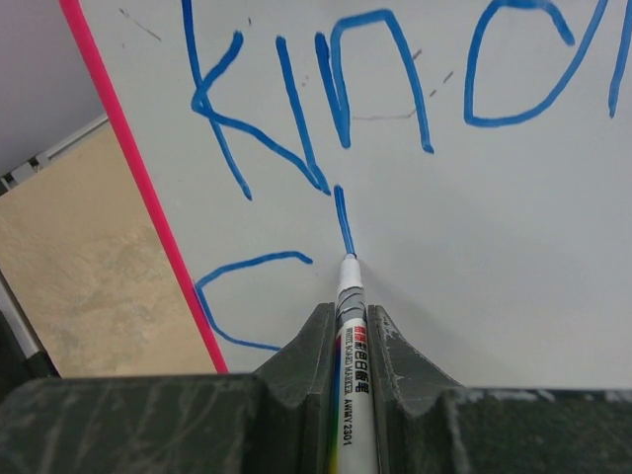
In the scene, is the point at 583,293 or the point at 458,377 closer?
the point at 583,293

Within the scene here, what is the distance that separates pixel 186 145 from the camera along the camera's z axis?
159 millimetres

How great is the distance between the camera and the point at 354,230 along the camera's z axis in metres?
0.173

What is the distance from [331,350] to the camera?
10.0 centimetres

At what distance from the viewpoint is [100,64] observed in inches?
5.77

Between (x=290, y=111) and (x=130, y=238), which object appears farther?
(x=130, y=238)

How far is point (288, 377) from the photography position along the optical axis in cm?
8.3

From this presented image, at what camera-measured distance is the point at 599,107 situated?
143 millimetres

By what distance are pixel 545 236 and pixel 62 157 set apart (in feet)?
1.588

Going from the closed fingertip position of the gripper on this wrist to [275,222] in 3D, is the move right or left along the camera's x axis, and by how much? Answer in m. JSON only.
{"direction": "left", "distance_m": 0.029}

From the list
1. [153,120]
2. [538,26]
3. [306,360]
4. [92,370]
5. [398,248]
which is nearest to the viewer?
[306,360]

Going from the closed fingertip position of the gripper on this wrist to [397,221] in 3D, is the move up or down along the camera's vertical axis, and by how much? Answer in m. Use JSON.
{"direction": "up", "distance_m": 0.034}

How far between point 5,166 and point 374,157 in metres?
0.509

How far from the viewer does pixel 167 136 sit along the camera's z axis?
0.158 meters

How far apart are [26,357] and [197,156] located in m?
0.309

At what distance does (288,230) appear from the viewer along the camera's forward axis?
17.4 centimetres

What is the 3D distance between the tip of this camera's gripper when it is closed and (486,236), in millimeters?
68

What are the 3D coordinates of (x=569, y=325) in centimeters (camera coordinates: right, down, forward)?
(12.0, 4.2, 19.1)

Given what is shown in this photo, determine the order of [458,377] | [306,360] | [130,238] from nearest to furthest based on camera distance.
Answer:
[306,360], [458,377], [130,238]

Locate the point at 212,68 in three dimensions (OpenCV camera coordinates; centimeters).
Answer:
(-3.3, -5.5, 14.5)

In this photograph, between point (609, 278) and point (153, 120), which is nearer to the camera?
point (153, 120)

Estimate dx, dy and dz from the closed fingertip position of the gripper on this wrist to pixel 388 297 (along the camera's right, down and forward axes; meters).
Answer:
(0.019, -0.001, 0.042)

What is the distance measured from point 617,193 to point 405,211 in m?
0.085

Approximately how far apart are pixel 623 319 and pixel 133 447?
0.224 m

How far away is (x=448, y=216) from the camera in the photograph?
16.7 cm

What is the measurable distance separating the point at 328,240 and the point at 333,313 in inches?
1.98

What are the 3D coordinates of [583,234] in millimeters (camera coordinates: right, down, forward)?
(111, -1, 168)
